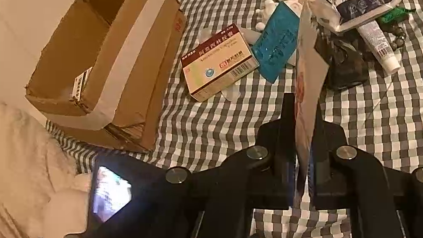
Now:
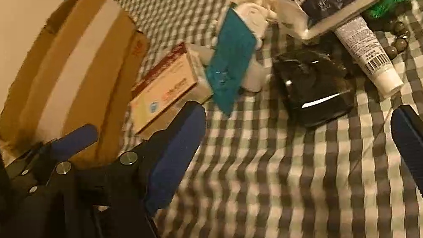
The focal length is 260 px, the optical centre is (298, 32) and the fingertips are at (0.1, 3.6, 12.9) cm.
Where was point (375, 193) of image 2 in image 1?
[381, 134]
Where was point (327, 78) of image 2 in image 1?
[351, 59]
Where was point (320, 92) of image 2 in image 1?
[345, 68]
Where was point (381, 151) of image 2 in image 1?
[385, 107]
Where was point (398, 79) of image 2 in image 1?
[397, 63]
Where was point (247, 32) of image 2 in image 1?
[295, 23]
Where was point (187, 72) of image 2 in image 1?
[242, 47]
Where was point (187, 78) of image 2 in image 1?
[242, 52]
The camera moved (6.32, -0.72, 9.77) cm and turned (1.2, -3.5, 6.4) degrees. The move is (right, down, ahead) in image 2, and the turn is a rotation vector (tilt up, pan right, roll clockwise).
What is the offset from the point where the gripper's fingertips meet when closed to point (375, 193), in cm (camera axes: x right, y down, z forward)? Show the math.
Match in image 1: (381, 134)
Lens distortion: too large to triangulate
Depth by eye ≈ 14.7 cm
Right of the camera ≈ 5.2 cm
Down from the camera ≈ 11.0 cm
From the fingertips = (right, down, depth) - fingertips = (5.2, 11.0, 14.7) - (0.1, 3.6, 12.9) = (5.1, 7.4, 1.8) cm
Between the fingers? no
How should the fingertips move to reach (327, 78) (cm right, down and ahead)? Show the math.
Match in image 1: (351, 59)
Lens distortion: small
Without the rotation = (351, 59) rotated by (-1.2, 3.5, -6.4) degrees = (371, 58)
Parallax in x = 371 - 327 = 44 px
Pixels from centre = 371 - 298 = 73 px
Depth = (focal length * move right - pixels from centre * move ahead) / parallax = (260 * 6.32 - 73 * 9.77) / 44 = (1643.2 - 713.21) / 44 = 929.99 / 44 = 21.1 cm
Right of the camera = (x - centre x) * depth / focal length = (327 - 298) * 21.1 / 260 = 2.4 cm
Down from the camera = (y - centre y) * depth / focal length = (78 - 32) * 21.1 / 260 = 3.7 cm
From the fingertips = (right, down, depth) - fingertips = (2.4, 3.7, 21.1) - (0.1, 3.6, 12.9) = (2.3, 0.1, 8.2) cm
Between the fingers? no
